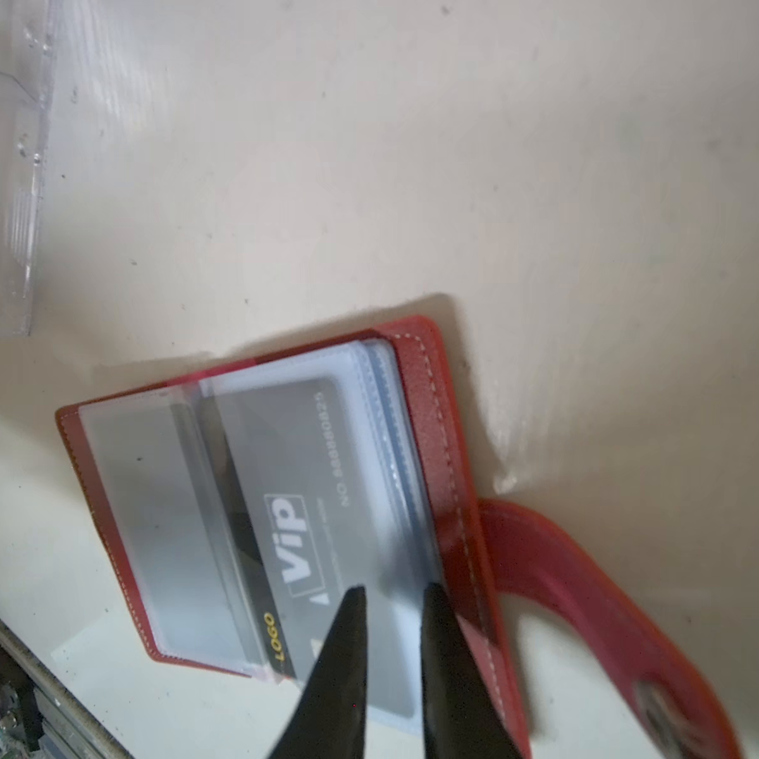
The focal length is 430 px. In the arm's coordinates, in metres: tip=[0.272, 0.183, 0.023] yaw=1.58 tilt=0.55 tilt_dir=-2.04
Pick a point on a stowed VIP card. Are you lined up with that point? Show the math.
Stowed VIP card: at (277, 436)
Going straight down, the gripper lands at: (403, 593)
Error right in the image ≈ -0.035 m
Error up in the image ≈ 0.032 m
Image right, in the arm's axes = (cos(yaw), sin(yaw)) = (cos(1.58), sin(1.58)) = (-0.009, 1.000)
Image up, in the arm's axes = (-sin(yaw), cos(yaw)) = (-1.000, -0.009)
Move = error right × image right + error up × image up = -0.035 × (-0.009, 1.000) + 0.032 × (-1.000, -0.009) = (-0.032, -0.035) m
New position = tip + move = (0.272, 0.183) + (-0.032, -0.035) = (0.240, 0.148) m
Length of the move = √((-0.032)² + (-0.035)²) = 0.047 m
Lined up (within 0.02 m)? 0.047 ≥ 0.02, so no
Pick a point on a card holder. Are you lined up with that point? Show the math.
Card holder: at (505, 551)
Going straight down, the gripper lands at: (403, 593)
Error right in the image ≈ 0.021 m
Error up in the image ≈ 0.015 m
Image right, in the arm's axes = (cos(yaw), sin(yaw)) = (cos(1.58), sin(1.58)) = (-0.009, 1.000)
Image up, in the arm's axes = (-sin(yaw), cos(yaw)) = (-1.000, -0.009)
Move = error right × image right + error up × image up = 0.021 × (-0.009, 1.000) + 0.015 × (-1.000, -0.009) = (-0.015, 0.021) m
New position = tip + move = (0.272, 0.183) + (-0.015, 0.021) = (0.257, 0.204) m
Length of the move = √((-0.015)² + 0.021²) = 0.026 m
Lined up (within 0.02 m)? 0.026 ≥ 0.02, so no
